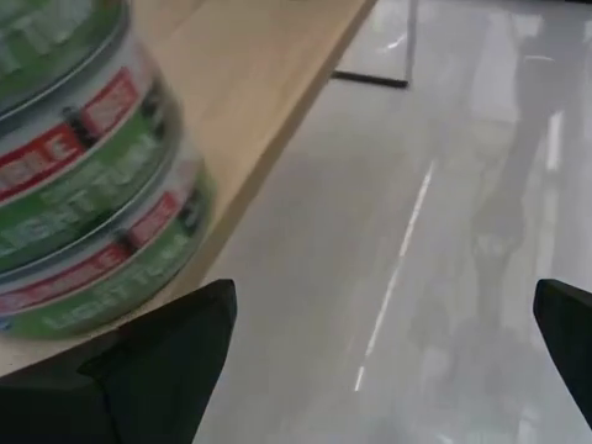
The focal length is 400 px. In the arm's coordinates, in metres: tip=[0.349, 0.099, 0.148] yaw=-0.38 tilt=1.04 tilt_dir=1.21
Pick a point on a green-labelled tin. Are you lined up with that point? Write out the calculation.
Green-labelled tin: at (53, 300)
Going straight down, the gripper lands at: (382, 428)
Error right in the image ≈ -0.090 m
Error up in the image ≈ -0.002 m
Image right, in the arm's axes = (cos(yaw), sin(yaw)) = (cos(-0.38), sin(-0.38)) = (0.929, -0.371)
Image up, in the arm's axes = (-sin(yaw), cos(yaw)) = (0.371, 0.929)
Move = error right × image right + error up × image up = -0.090 × (0.929, -0.371) + (-0.002) × (0.371, 0.929) = (-0.084, 0.032) m
Target = tip + move = (0.349, 0.099) + (-0.084, 0.032) = (0.265, 0.131) m
Distance to move = √((-0.084)² + 0.032²) = 0.090 m
Lined up (within 0.02 m)? 0.090 ≥ 0.02, so no
